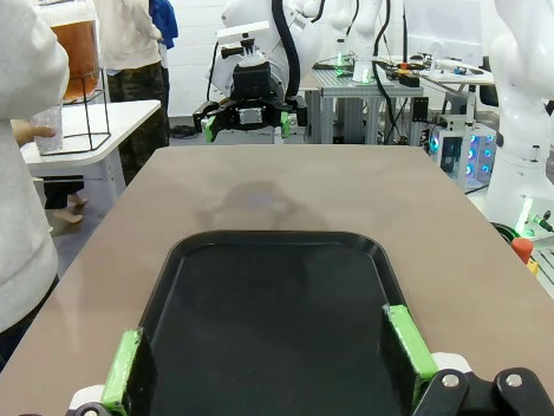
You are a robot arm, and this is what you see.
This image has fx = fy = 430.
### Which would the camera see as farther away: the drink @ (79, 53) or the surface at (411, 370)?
The farther one is the drink @ (79, 53).

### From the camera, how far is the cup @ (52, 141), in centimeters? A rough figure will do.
The cup @ (52, 141) sits about 95 cm away.

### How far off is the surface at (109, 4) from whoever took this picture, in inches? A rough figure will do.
Estimated at 76 in.

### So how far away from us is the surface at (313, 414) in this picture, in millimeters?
Looks like 322 mm.

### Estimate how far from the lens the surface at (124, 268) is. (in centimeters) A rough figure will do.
Somewhere near 51 cm.

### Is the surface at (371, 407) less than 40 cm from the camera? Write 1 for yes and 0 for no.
1

